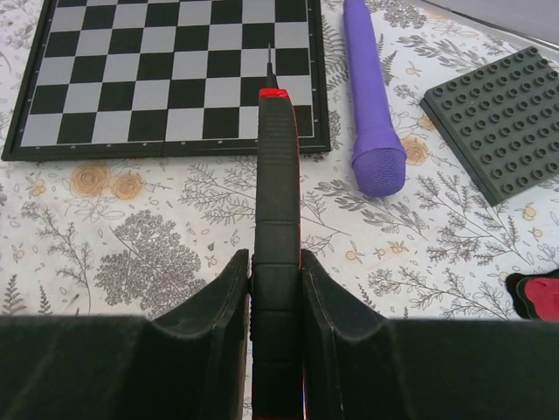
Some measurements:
dist point (248,51) to point (61,288)? (Unit: cm) Round it. Return JSON.

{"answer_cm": 29}

dist point (124,188) to point (515,84)? (Unit: cm) Round it. Return JSON.

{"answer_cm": 40}

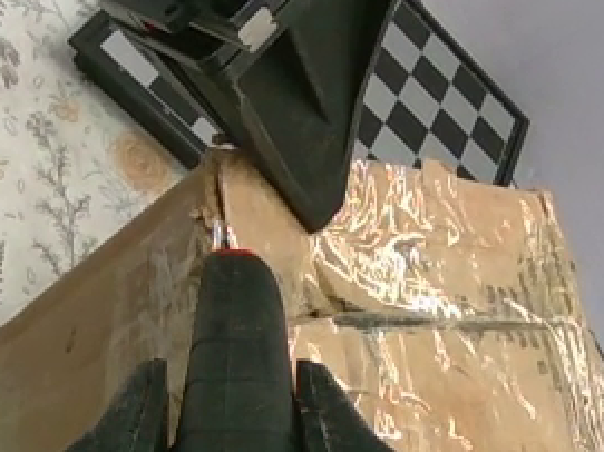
dist point (373,139) to point (600,381)? (Unit: cm) Round it. Return JSON.

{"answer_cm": 34}

dist point (219,156) to point (105,74)? (Unit: cm) Round it. Return JSON.

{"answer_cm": 28}

